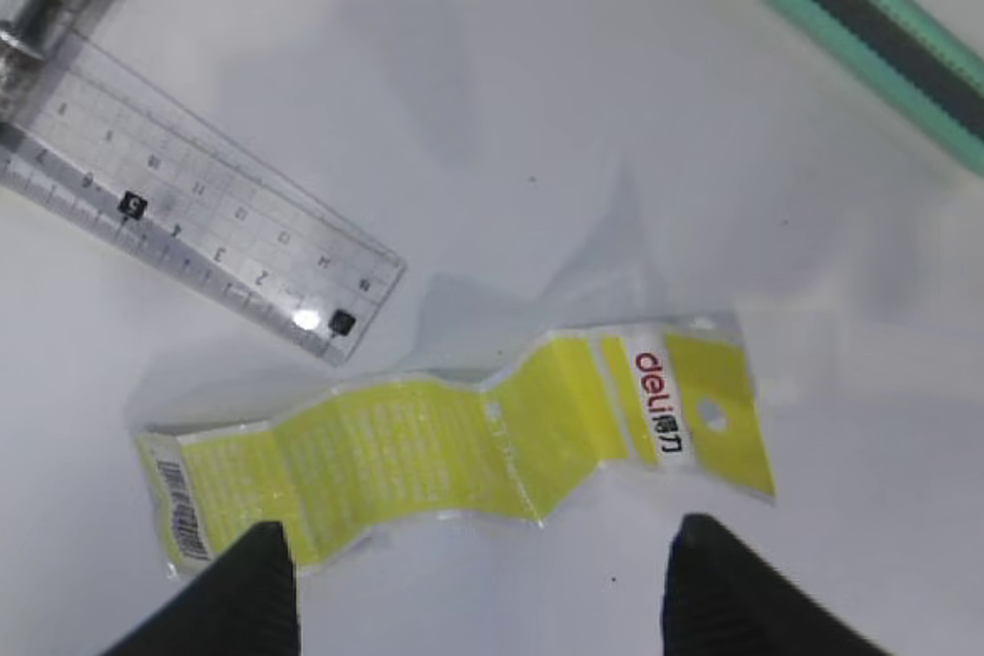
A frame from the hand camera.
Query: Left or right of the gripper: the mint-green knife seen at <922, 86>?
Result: Right.
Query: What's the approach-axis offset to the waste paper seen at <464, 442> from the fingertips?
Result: 0.061m.
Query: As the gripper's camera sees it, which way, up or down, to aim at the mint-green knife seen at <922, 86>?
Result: Up.
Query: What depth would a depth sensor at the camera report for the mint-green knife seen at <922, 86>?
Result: 0.165m.
